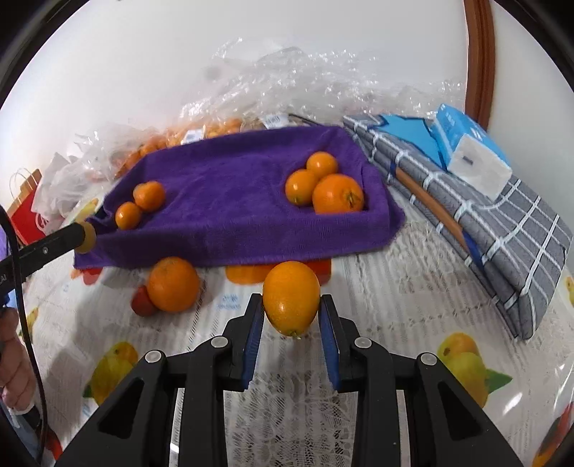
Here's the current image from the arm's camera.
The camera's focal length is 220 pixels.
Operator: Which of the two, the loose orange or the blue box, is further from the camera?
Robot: The blue box
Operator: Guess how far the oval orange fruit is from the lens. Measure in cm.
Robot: Approximately 10.2 cm
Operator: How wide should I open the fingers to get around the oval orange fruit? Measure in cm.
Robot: Approximately 2.9 cm
